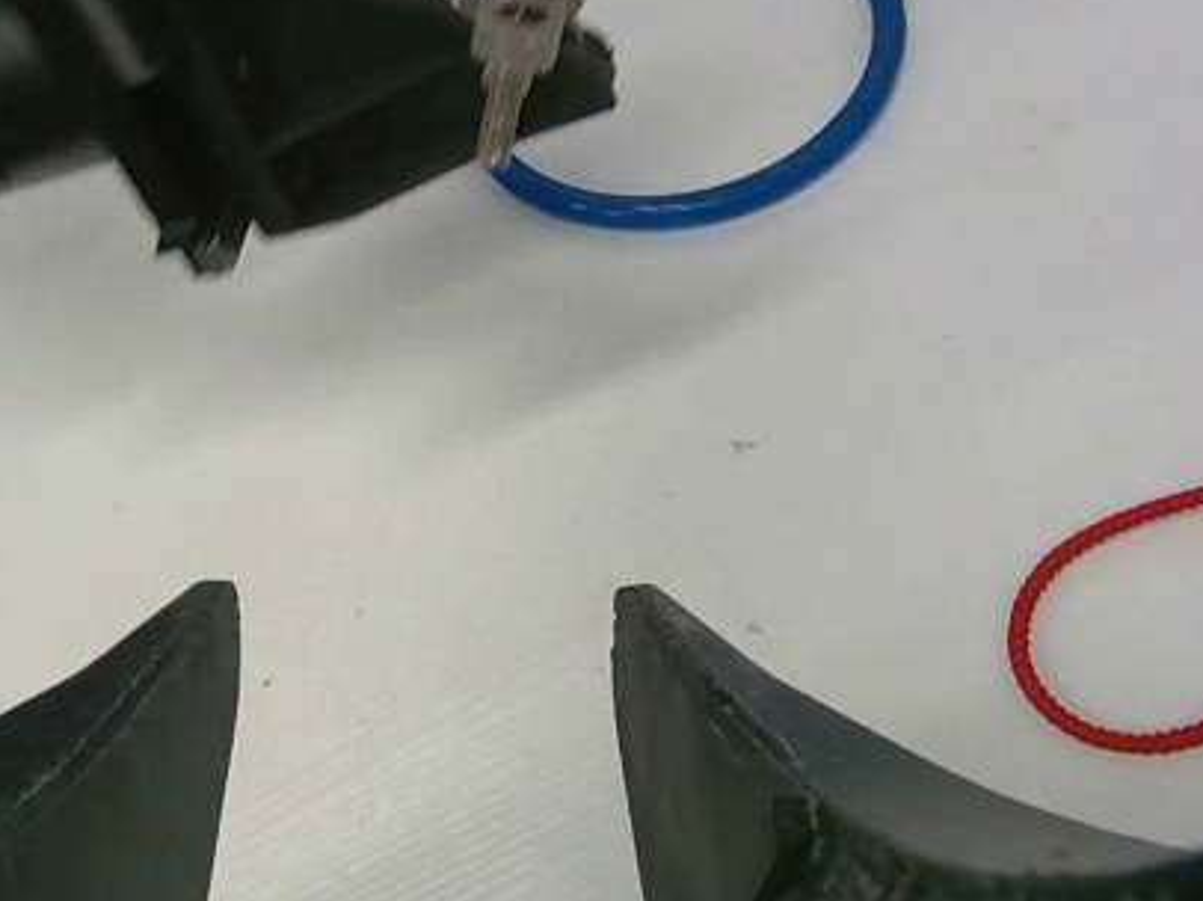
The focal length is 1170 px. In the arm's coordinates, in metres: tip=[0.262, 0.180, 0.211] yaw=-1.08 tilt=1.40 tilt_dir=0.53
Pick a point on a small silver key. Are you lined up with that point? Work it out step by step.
Small silver key: at (528, 1)
Going straight down, the gripper lands at: (634, 890)
Gap right in the picture ≈ 0.013 m (measured parallel to the ground, though from here the point appears left of the landing spot)
Gap up in the picture ≈ 0.148 m
Picture right, in the arm's axes = (cos(yaw), sin(yaw)) = (cos(-1.08), sin(-1.08)) = (0.471, -0.882)
Picture up, in the arm's axes = (-sin(yaw), cos(yaw)) = (0.882, 0.471)
Move = gap right · picture right + gap up · picture up = 0.013 · (0.471, -0.882) + 0.148 · (0.882, 0.471) = (0.137, 0.058) m
Goal = tip + move = (0.262, 0.180) + (0.137, 0.058) = (0.399, 0.238) m
Length of the move = √(0.137² + 0.058²) = 0.149 m
Lined up (within 0.02 m)? 0.149 ≥ 0.02, so no
